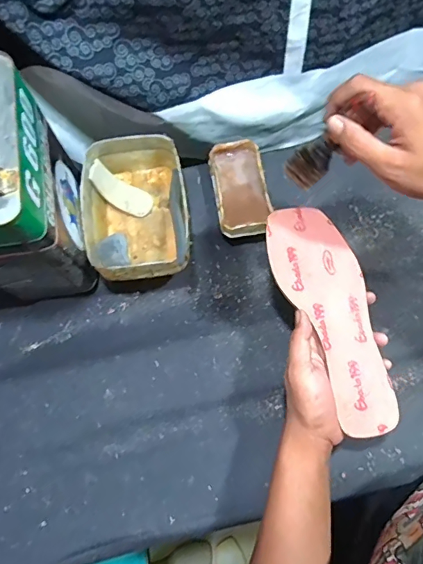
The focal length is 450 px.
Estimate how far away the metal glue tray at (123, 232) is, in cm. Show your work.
Opposite edges: (135, 135), (135, 280)
Real size ≈ 18.5 cm
Size in the image = 280 - 135 = 145 px
Distance = focal length * real size / size in the image = 450 * 18.5 / 145 = 57.4 cm
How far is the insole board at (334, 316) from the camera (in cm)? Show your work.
Opposite edges: (287, 208), (388, 431)
Real size ≈ 25.1 cm
Size in the image = sqrt((388 - 287)^2 + (431 - 208)^2) = 245 px
Distance = focal length * real size / size in the image = 450 * 25.1 / 245 = 46.1 cm
